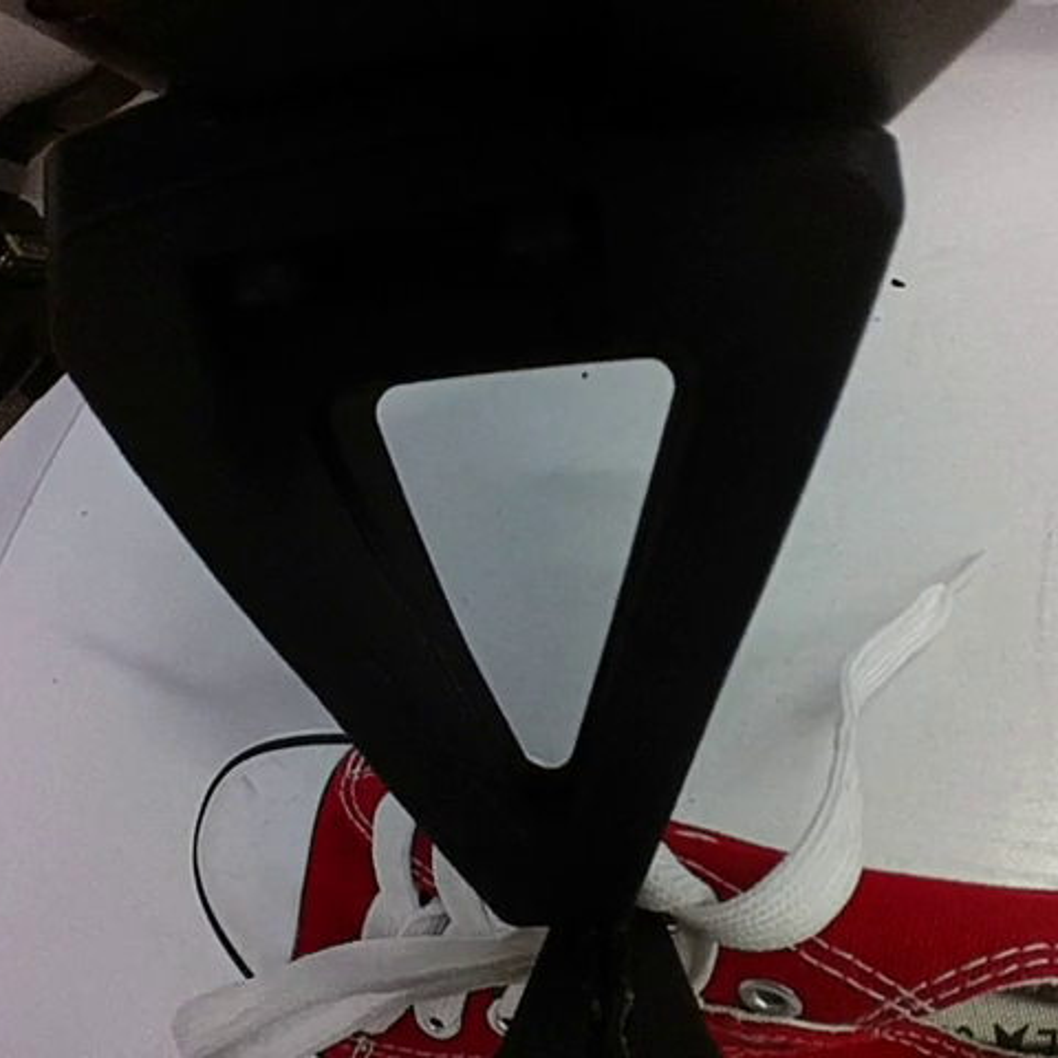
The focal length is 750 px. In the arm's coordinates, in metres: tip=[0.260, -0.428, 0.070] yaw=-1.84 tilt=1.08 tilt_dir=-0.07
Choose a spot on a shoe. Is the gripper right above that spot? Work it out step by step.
Shoe: at (823, 957)
Going straight down, the gripper lands at: (618, 894)
Offset right in the picture: about 0.027 m
Offset up in the picture: about -0.010 m
Picture right, in the arm's axes = (cos(yaw), sin(yaw)) = (cos(-1.84), sin(-1.84)) = (-0.266, -0.964)
Picture up, in the arm's axes = (-sin(yaw), cos(yaw)) = (0.964, -0.266)
Move = offset right * picture right + offset up * picture up = 0.027 * (-0.266, -0.964) + (-0.010) * (0.964, -0.266) = (-0.017, -0.023) m
Goal = tip + move = (0.260, -0.428) + (-0.017, -0.023) = (0.243, -0.451) m
Distance to move = sqrt((-0.017)^2 + (-0.023)^2) = 0.029 m
Lined up (within 0.02 m)? 0.029 >= 0.02, so no
